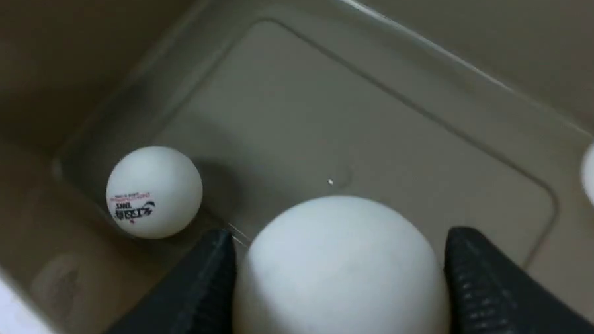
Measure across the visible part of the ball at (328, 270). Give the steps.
Real size ≈ 3.7 cm
Opposite edges: (239, 270), (441, 270)
Size in pixels = 441 - 239 = 202 px
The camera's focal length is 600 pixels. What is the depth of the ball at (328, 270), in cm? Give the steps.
Depth = focal length × real size / size in pixels = 600 × 3.7 / 202 = 11.0 cm
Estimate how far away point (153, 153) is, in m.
0.255
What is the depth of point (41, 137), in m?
0.286
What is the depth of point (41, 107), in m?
0.280
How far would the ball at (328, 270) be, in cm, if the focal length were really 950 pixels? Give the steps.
Depth = focal length × real size / size in pixels = 950 × 3.7 / 202 = 17.4 cm
